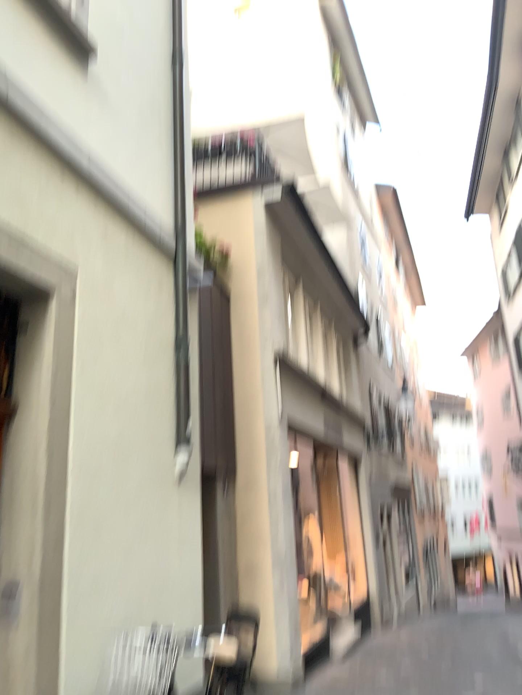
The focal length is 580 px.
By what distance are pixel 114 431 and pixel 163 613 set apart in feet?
4.21

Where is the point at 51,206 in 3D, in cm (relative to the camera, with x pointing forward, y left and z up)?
(321, 116, 77)

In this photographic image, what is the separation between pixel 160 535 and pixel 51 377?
57.4 inches

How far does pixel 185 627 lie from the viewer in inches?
160

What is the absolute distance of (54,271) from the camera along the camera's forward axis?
3.14 m

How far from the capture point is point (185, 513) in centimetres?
436

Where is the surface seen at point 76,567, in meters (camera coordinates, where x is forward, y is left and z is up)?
(2.99, 0.95, -1.14)

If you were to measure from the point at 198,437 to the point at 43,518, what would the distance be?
1.90 meters

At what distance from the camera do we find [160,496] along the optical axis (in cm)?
401

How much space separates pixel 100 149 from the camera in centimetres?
387

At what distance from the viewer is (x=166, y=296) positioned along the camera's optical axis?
15.2 ft

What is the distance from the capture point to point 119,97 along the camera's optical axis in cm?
425

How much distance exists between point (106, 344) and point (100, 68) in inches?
77.7

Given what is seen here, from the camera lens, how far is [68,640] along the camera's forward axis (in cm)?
282

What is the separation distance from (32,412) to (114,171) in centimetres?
186

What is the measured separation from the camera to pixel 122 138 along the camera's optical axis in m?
4.22

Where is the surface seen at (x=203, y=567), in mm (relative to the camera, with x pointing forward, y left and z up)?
(4422, 442, -1687)
